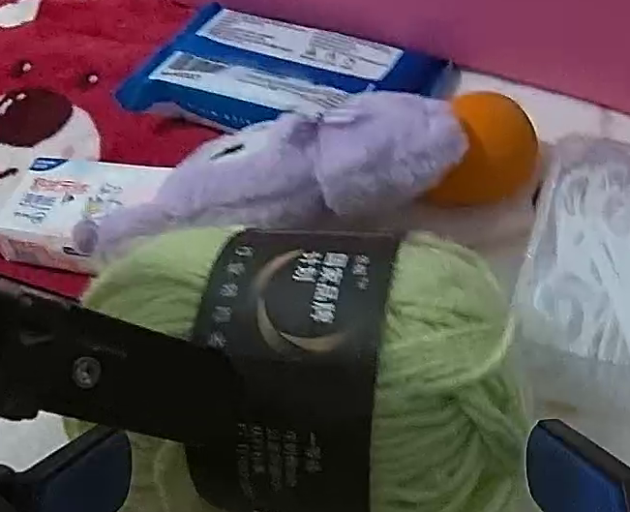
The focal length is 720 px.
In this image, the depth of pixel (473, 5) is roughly 0.271 m.
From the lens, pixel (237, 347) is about 0.151 m away.
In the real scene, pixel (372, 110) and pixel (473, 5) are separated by 0.092 m, point to point.
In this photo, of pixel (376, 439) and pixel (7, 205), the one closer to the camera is pixel (376, 439).
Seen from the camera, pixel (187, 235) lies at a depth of 0.177 m.
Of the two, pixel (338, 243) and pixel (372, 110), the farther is pixel (372, 110).
